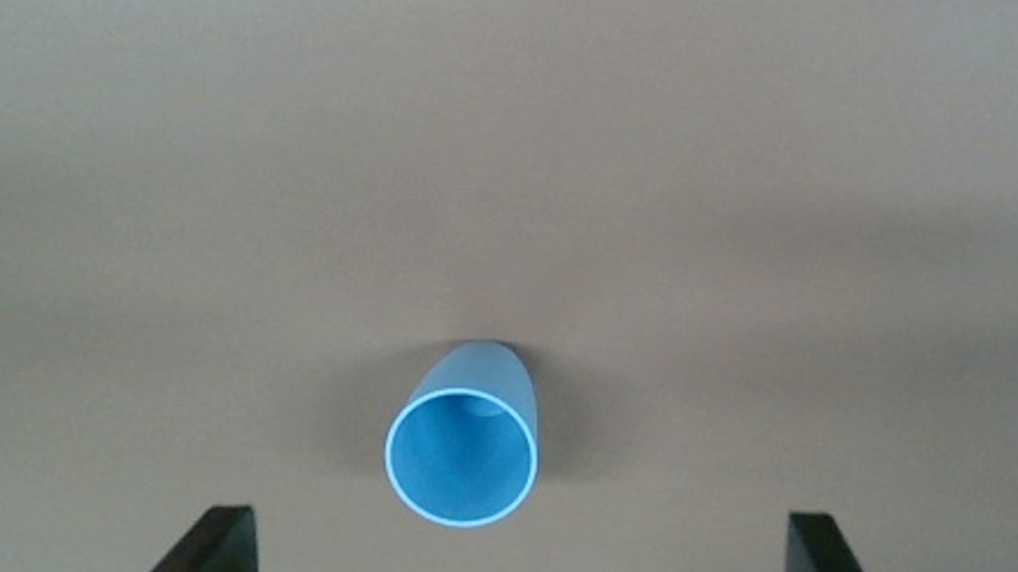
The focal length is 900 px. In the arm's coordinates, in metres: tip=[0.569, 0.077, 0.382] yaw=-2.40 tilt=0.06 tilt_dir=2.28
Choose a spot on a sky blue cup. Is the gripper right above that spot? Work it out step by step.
Sky blue cup: at (461, 440)
Going straight down, the gripper lands at: (566, 194)
Offset right in the picture ≈ -0.065 m
Offset up in the picture ≈ -0.147 m
Picture right, in the arm's axes = (cos(yaw), sin(yaw)) = (cos(-2.40), sin(-2.40)) = (-0.737, -0.675)
Picture up, in the arm's axes = (-sin(yaw), cos(yaw)) = (0.675, -0.737)
Move = offset right · picture right + offset up · picture up = -0.065 · (-0.737, -0.675) + (-0.147) · (0.675, -0.737) = (-0.051, 0.152) m
Goal = tip + move = (0.569, 0.077) + (-0.051, 0.152) = (0.518, 0.229) m
Length of the move = √((-0.051)² + 0.152²) = 0.160 m
Lined up (within 0.02 m)? 0.160 ≥ 0.02, so no
